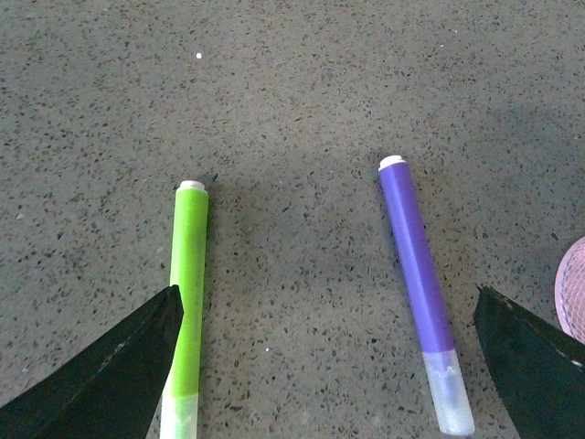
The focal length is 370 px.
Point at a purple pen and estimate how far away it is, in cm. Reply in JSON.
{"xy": [441, 363], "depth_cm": 15.8}
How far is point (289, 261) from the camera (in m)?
0.176
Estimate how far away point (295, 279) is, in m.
0.173
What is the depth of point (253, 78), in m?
0.203
